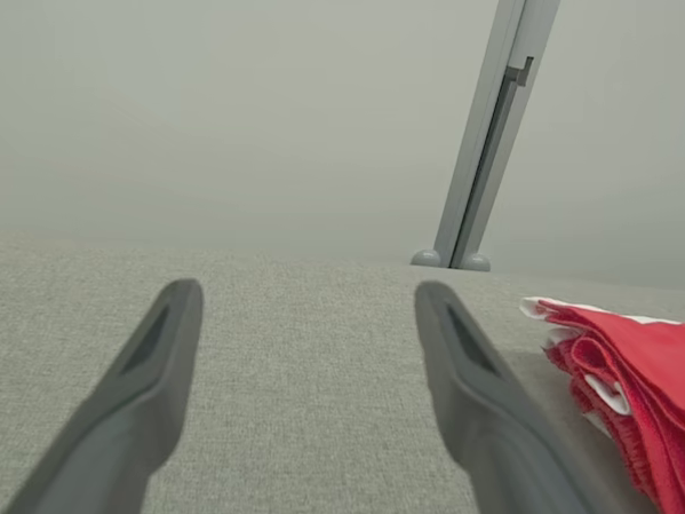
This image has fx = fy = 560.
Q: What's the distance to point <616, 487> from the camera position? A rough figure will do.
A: about 26 cm
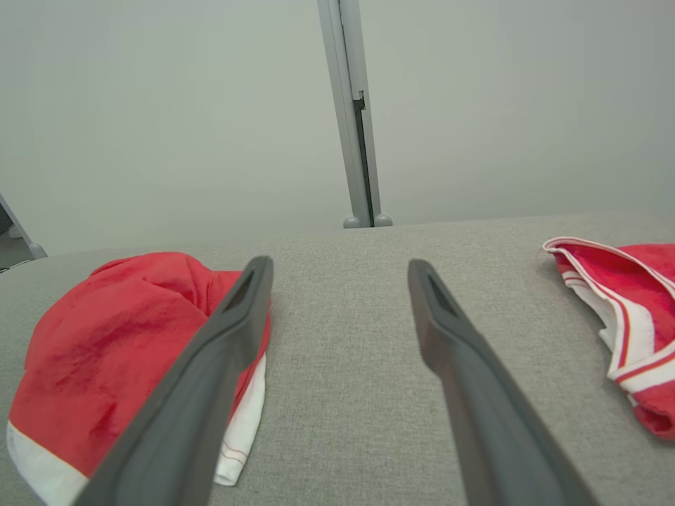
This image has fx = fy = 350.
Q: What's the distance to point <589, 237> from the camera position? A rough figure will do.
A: about 36 cm
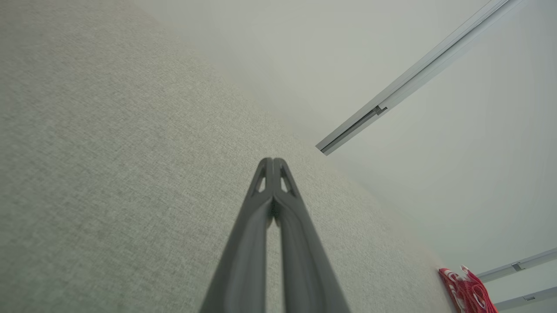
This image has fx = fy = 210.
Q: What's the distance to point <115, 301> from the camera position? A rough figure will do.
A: about 12 cm
